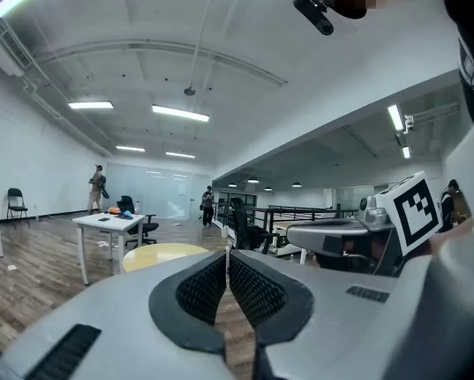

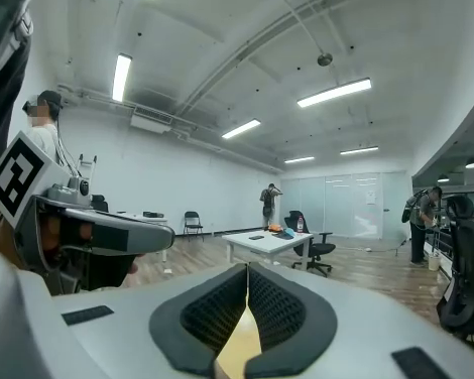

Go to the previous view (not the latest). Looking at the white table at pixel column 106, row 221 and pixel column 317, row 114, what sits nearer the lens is the white table at pixel column 106, row 221.
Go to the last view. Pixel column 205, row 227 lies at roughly 15.8 feet from the camera.
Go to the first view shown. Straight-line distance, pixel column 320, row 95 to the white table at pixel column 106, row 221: 10.4 feet.
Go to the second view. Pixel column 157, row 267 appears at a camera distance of 7.2 feet.
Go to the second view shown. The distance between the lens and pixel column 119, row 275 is 0.4 feet.
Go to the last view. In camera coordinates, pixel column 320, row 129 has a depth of 14.6 feet.
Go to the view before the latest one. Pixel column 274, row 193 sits 23.9 feet from the camera.
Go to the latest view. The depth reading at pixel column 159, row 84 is 8.9 feet.
